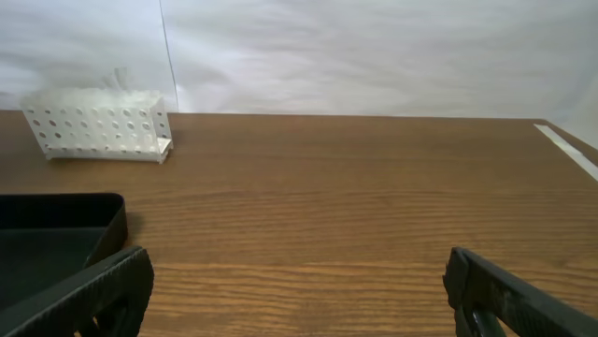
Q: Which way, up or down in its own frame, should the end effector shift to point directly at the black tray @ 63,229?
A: Move the gripper down.
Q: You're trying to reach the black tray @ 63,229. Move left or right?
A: Easy: left.
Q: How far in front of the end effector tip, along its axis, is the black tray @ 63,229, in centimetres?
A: The black tray @ 63,229 is 18.8 centimetres ahead.
